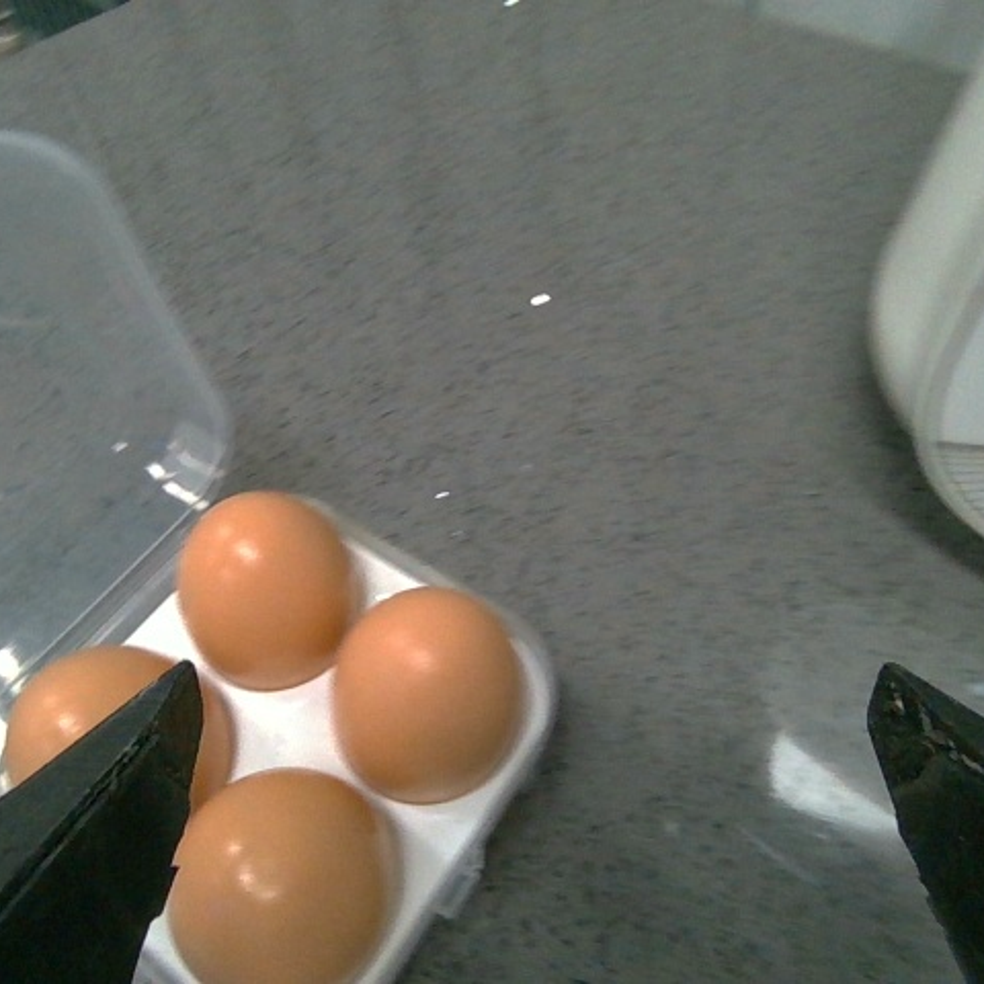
**How much space is there between your fingertips and the egg located at (263,585)? Write numbers in words.**
Three inches

